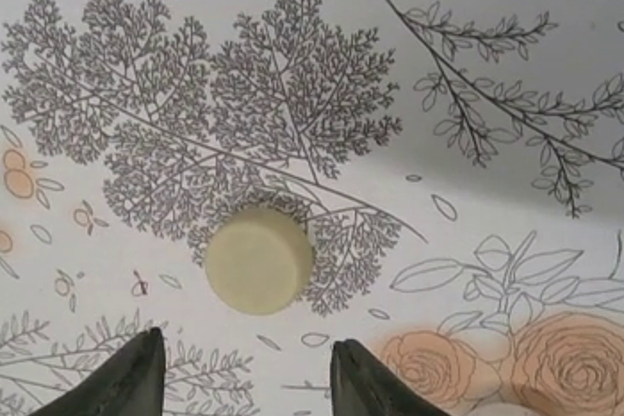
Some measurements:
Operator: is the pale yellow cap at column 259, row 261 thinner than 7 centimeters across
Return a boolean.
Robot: true
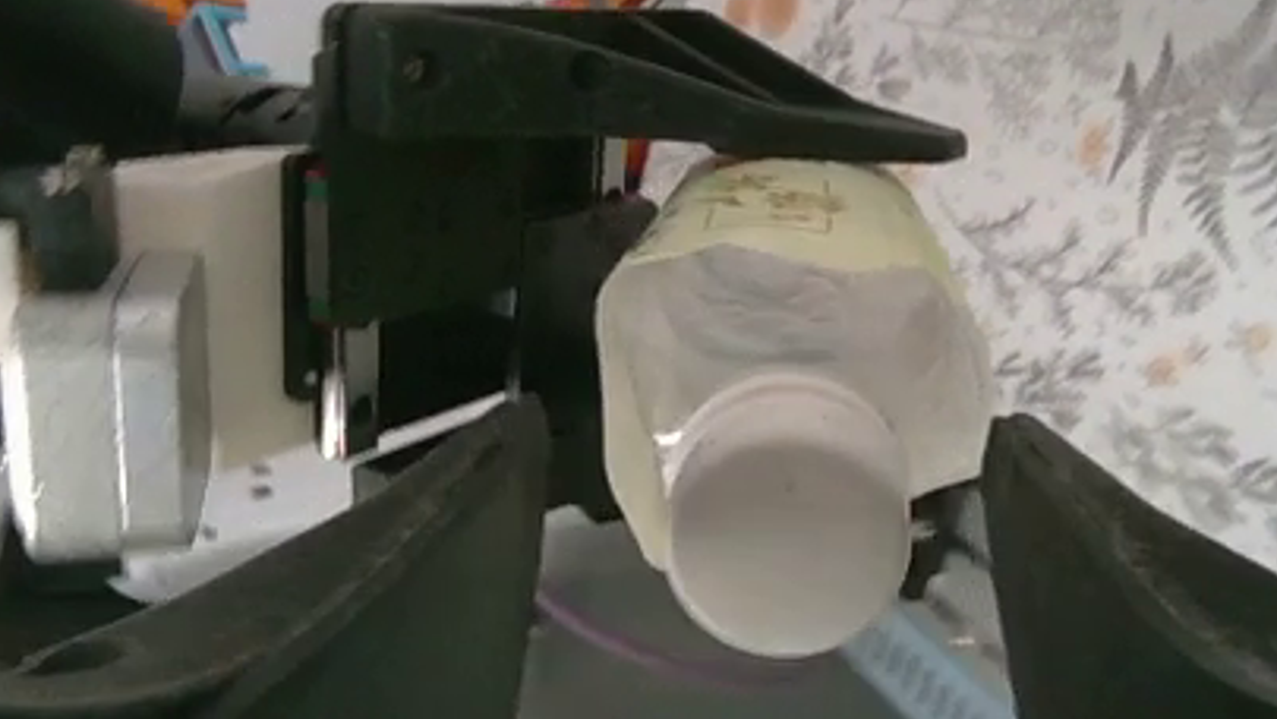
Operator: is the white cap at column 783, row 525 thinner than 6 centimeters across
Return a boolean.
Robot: true
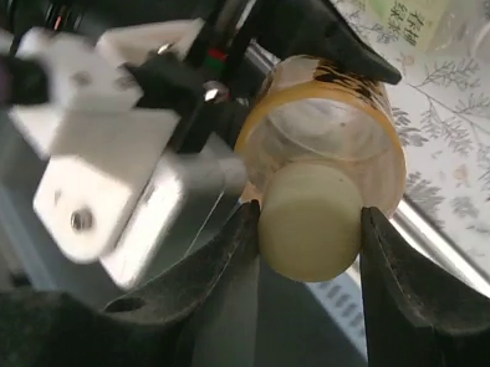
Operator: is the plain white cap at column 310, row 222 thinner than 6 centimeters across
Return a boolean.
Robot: true
